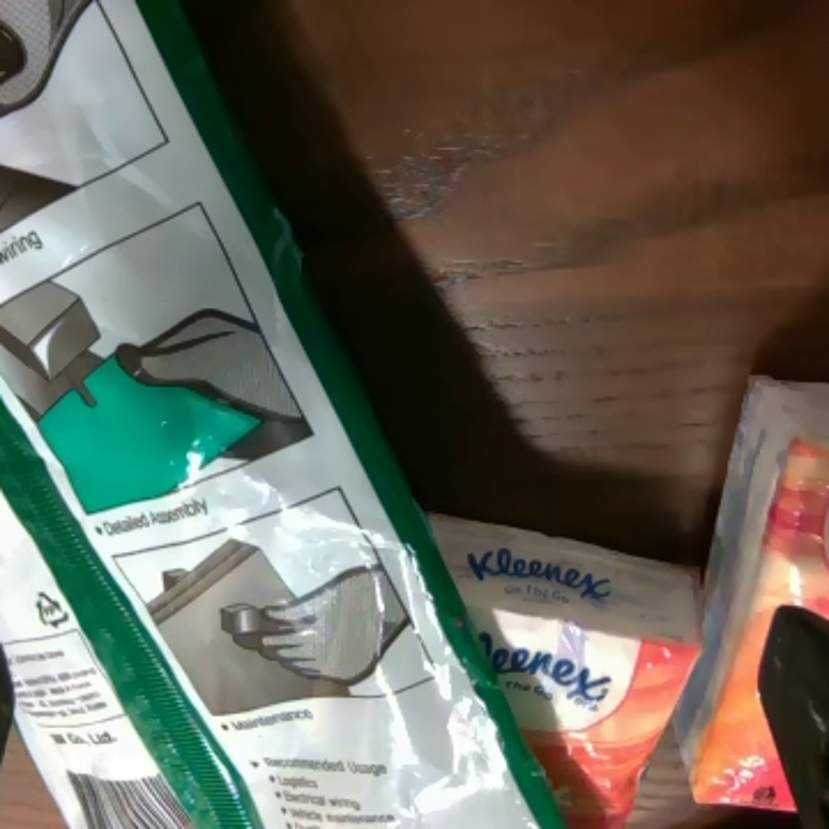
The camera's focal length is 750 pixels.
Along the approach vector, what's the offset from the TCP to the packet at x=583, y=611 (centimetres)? 3.0
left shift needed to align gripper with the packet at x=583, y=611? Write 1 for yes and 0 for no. 0
